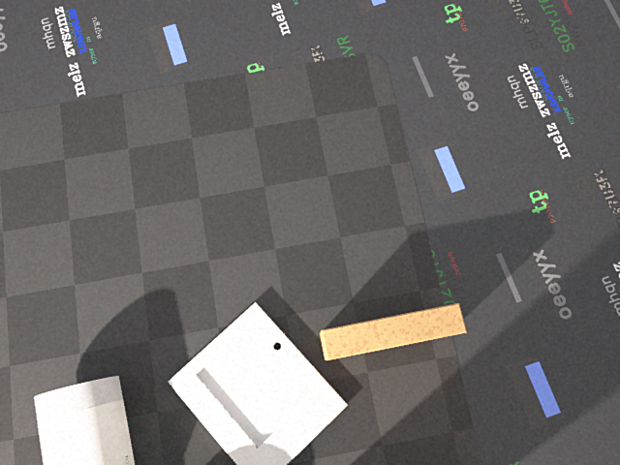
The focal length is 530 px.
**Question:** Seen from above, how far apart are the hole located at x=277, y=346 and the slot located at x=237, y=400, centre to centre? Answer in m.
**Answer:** 0.04

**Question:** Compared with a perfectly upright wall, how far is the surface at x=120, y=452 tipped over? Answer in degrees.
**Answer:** 22

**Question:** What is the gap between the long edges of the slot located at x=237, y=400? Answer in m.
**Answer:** 0.02

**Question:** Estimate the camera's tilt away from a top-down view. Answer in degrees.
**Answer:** 13

